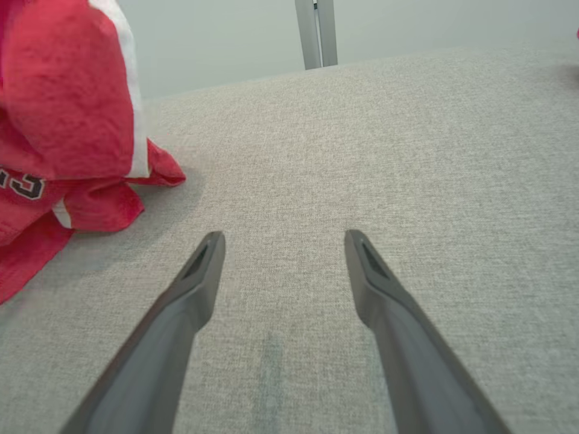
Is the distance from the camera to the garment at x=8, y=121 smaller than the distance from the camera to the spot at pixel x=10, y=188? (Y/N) Y
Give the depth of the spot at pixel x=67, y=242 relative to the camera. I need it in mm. It's roughly 216 millimeters from the lens.
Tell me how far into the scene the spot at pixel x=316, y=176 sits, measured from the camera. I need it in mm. 213 millimeters, roughly.
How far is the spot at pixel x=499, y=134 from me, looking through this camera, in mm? 212 millimeters or so.
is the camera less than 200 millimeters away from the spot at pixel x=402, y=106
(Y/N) N
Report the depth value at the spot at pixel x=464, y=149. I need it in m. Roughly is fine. Its depth is about 0.21 meters.
